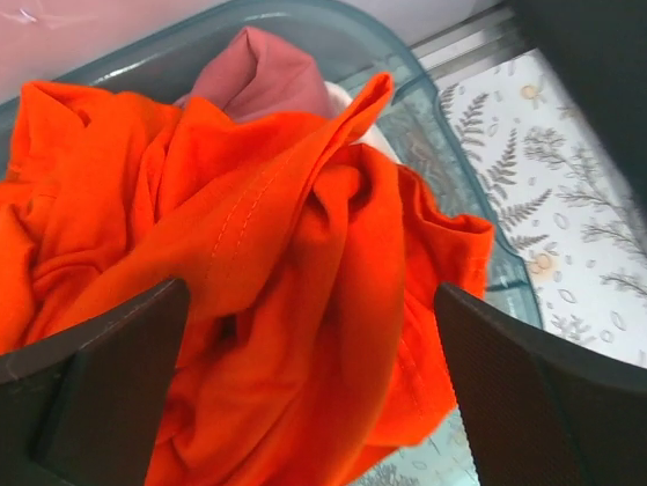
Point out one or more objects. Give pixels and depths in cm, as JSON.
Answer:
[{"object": "dusty pink t-shirt", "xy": [263, 72], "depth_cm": 21.6}, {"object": "teal basket", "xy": [298, 8], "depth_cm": 21.9}, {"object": "bright orange-red t-shirt", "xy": [274, 269], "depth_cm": 14.9}]

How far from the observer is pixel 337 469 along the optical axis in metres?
0.155

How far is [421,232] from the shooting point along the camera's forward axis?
20.3 cm

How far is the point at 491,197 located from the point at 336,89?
0.118 meters

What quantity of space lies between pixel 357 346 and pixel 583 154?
215mm

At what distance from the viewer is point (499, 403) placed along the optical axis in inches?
3.88

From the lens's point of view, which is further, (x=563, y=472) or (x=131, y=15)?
(x=131, y=15)

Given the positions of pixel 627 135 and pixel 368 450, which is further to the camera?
pixel 627 135

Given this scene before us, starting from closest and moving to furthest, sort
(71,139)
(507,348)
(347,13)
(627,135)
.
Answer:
(507,348) < (71,139) < (347,13) < (627,135)

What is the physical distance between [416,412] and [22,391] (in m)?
0.174

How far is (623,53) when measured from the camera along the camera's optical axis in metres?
0.265

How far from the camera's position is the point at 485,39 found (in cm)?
30.3

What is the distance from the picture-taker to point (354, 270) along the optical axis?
14.4 cm

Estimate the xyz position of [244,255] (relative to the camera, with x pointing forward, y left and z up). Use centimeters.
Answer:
(14.2, 2.5, -0.4)

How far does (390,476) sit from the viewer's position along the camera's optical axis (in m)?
0.269

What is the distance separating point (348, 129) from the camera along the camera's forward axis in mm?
150

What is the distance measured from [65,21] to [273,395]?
17.9cm

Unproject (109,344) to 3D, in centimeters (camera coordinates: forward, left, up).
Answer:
(9.4, 4.5, -2.1)
